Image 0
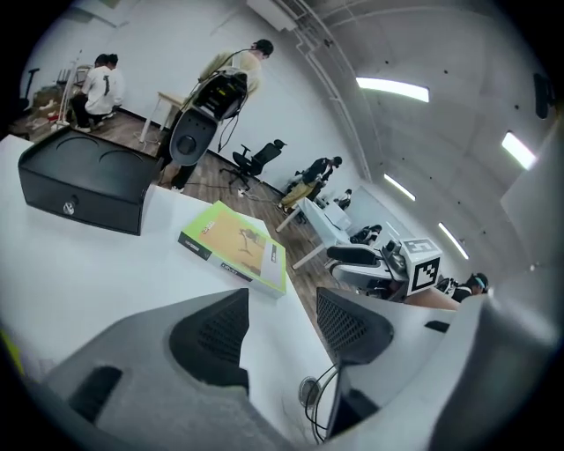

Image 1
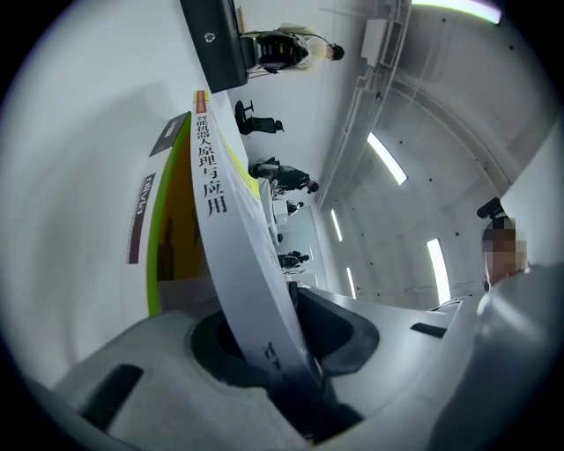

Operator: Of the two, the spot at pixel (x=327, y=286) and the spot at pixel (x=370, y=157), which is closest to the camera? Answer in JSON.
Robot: {"value": "spot at pixel (x=370, y=157)"}
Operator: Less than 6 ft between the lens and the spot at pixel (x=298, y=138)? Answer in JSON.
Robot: {"value": false}
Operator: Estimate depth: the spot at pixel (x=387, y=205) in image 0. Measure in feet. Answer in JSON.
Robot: {"value_ft": 13}
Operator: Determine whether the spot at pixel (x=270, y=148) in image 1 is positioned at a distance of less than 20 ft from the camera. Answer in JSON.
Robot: {"value": true}
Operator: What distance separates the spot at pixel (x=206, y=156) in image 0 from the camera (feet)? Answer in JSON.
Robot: {"value_ft": 8}
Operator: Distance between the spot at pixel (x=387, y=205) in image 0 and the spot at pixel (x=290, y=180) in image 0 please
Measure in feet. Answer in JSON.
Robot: {"value_ft": 12}
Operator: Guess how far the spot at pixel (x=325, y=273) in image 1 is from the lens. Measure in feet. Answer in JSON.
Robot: {"value_ft": 15}
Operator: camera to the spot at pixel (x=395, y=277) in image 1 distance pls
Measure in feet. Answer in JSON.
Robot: {"value_ft": 9}
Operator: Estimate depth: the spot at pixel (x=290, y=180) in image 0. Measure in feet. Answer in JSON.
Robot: {"value_ft": 12}
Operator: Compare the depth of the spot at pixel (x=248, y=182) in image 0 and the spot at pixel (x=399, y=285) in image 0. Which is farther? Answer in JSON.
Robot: {"value": "spot at pixel (x=248, y=182) in image 0"}
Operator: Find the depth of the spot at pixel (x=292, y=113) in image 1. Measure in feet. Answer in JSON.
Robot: {"value_ft": 9}
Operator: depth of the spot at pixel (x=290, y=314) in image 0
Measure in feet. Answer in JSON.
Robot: {"value_ft": 1}
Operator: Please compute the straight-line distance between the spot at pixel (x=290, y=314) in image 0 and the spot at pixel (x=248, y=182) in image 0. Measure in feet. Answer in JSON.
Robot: {"value_ft": 10}
